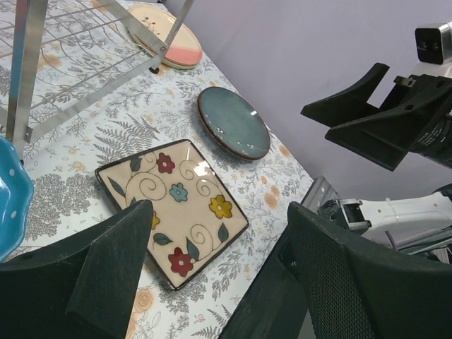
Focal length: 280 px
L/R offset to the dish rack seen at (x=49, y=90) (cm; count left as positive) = +27.8
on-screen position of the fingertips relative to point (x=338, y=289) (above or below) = above
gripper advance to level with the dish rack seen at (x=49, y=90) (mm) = 304
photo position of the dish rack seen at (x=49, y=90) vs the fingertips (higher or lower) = higher
